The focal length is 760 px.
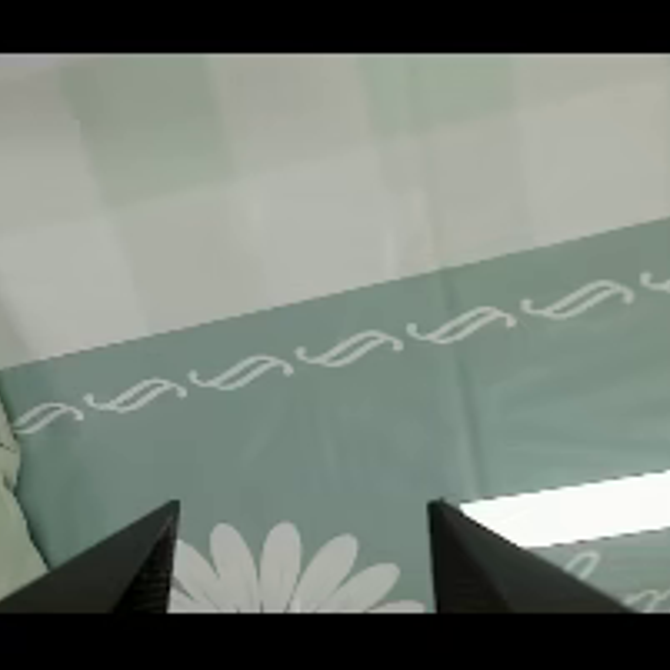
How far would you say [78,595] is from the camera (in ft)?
0.43

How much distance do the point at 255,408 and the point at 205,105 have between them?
0.10 m

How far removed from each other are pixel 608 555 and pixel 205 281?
0.18 meters

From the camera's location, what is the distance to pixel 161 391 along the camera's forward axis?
0.837ft

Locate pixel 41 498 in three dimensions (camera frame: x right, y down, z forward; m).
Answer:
(-0.105, 0.059, 0.267)

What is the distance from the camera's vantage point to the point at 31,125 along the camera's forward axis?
0.23 m

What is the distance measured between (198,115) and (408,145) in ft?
0.20

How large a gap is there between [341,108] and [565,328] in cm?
10.1

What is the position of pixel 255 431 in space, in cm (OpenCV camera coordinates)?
(-2.8, 3.3, 26.1)

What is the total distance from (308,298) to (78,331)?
76mm

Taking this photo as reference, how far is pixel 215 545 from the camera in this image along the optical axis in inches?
10.86

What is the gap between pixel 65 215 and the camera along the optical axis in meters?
0.23

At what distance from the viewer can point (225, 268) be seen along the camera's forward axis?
0.794 feet

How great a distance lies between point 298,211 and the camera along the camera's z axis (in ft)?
0.78

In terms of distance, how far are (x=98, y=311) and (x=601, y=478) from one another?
0.18 metres

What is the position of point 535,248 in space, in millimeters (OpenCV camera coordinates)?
(63, -27, 245)

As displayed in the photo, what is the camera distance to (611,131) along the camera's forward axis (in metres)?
0.23

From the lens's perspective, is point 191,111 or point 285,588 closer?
point 191,111

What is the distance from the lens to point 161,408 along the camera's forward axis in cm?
25.7
